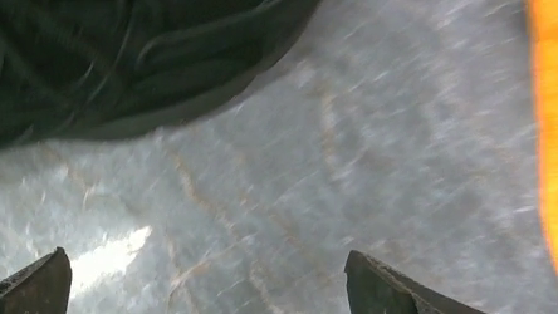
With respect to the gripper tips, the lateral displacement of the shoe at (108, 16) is 0.035 m left.
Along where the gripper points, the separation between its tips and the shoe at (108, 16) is 0.081 m.
